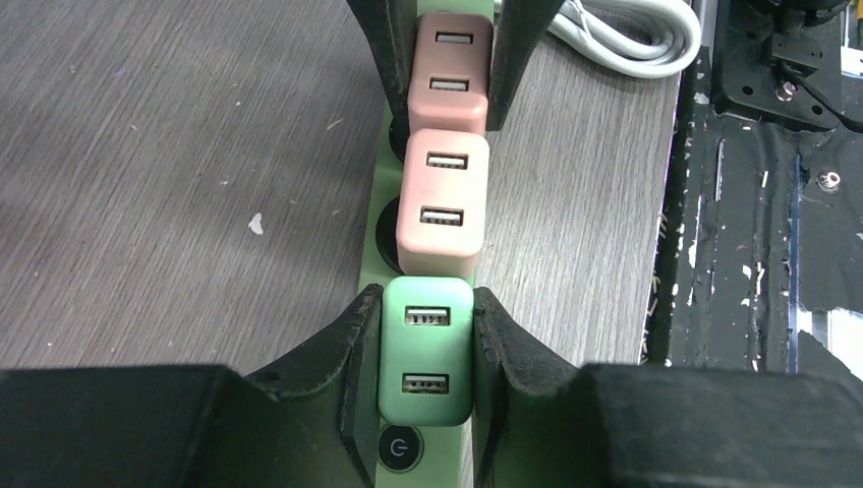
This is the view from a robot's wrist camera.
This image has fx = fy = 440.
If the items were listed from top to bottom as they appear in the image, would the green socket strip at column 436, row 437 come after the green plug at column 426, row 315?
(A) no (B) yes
B
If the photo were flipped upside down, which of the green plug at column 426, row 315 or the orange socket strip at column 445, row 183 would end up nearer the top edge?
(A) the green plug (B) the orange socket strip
A
